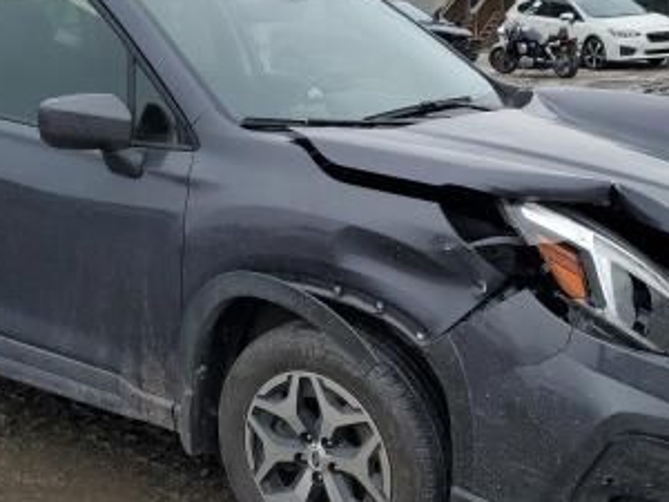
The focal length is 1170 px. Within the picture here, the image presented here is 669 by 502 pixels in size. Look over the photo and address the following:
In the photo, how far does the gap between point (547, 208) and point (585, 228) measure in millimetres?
107

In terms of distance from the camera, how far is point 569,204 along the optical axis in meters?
3.00

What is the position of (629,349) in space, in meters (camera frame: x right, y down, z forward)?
(0.71, 0.24, 2.83)

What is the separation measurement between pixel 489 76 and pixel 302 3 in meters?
0.80

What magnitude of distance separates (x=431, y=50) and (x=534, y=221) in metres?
1.71

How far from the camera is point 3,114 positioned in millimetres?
4031

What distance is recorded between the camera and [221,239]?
3356mm

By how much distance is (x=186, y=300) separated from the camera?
3.48m

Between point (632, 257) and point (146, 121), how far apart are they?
1548 mm

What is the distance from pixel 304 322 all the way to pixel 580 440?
865 millimetres

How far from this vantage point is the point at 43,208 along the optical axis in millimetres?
3821

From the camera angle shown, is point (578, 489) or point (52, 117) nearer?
point (578, 489)

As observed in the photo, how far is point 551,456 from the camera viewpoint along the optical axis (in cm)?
287

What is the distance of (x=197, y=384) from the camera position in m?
3.50

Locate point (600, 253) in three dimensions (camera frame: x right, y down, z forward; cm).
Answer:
(66, 1, 294)

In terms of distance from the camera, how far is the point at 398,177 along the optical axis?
3.08m

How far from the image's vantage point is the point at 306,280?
3.21 metres

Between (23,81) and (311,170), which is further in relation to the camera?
(23,81)

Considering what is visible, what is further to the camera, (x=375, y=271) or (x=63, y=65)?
(x=63, y=65)

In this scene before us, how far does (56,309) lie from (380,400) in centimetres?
132

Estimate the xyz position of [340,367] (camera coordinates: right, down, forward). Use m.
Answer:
(0.01, 0.31, 3.14)
